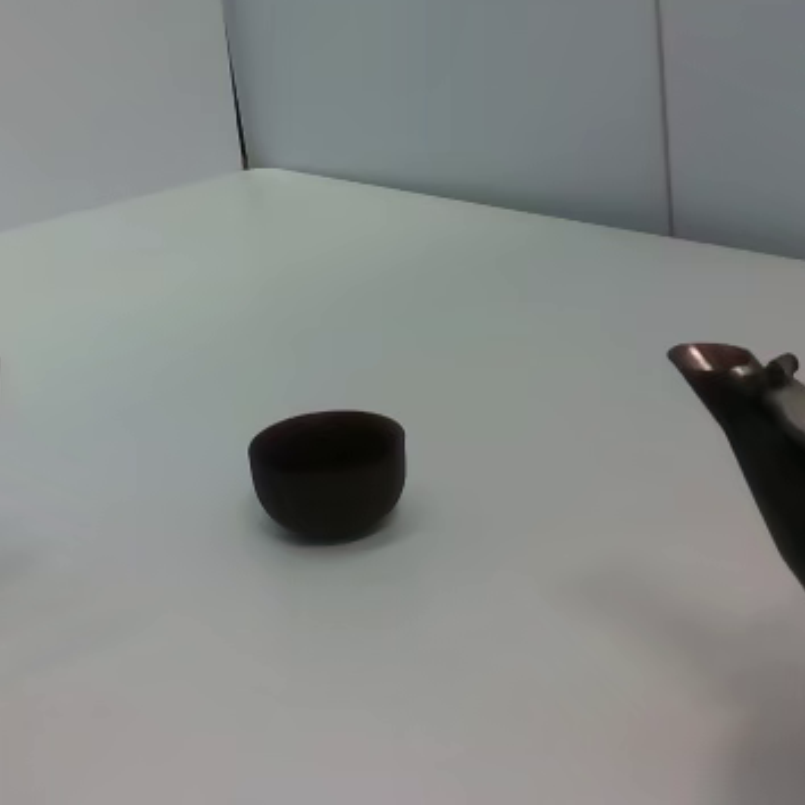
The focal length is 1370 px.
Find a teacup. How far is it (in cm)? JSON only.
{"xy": [328, 471], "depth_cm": 46.4}
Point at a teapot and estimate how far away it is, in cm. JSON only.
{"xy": [790, 437], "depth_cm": 28.1}
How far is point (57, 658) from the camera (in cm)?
39.0
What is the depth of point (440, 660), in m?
0.365
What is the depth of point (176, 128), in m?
1.000
